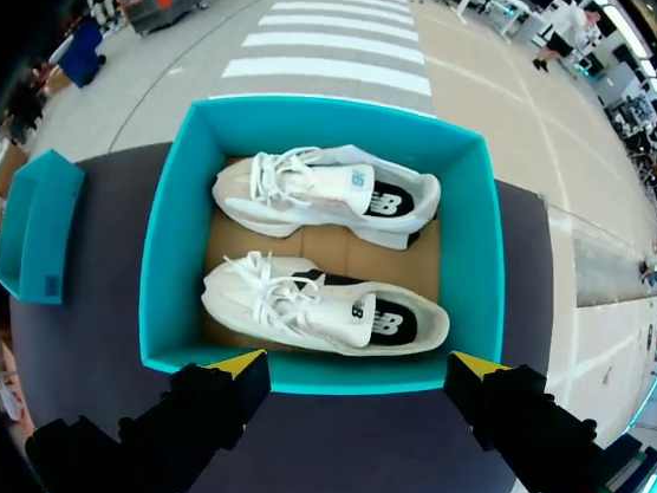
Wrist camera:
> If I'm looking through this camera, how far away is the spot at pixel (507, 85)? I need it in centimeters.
approx. 163.5 centimeters
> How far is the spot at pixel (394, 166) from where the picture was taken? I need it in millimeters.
approx. 283 millimeters
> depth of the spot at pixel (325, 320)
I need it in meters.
approx. 0.231 meters
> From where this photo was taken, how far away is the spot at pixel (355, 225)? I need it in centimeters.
approx. 28.3 centimeters
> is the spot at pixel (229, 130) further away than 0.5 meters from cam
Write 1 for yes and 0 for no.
0
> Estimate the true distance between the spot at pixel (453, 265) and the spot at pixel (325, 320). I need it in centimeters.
approx. 20.2 centimeters
